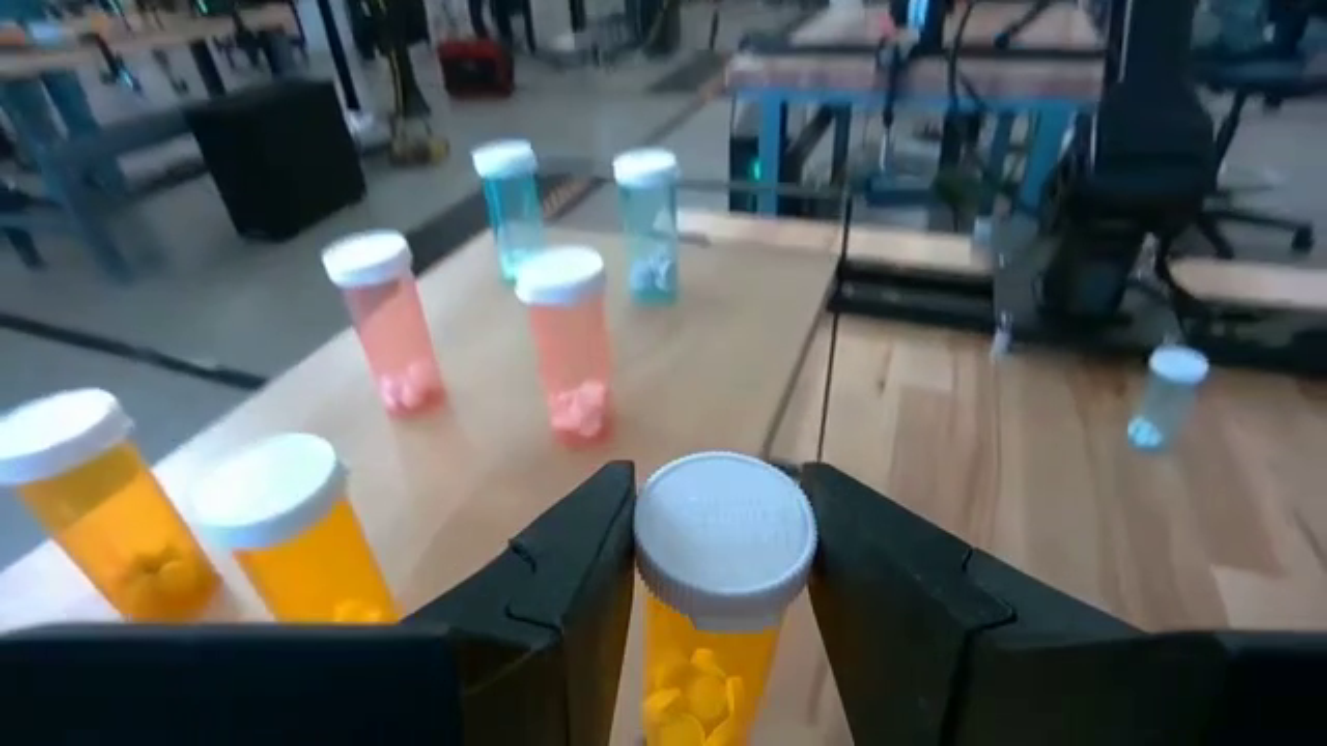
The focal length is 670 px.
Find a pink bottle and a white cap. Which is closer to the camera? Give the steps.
Pink bottle: at (365, 260), depth ≈ 21.8 cm
White cap: at (726, 519), depth ≈ 9.7 cm
Comparison: 9.7 < 21.8
Closer: white cap
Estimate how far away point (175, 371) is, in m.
2.08
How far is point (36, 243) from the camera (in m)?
2.97
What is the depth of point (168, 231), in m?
3.03
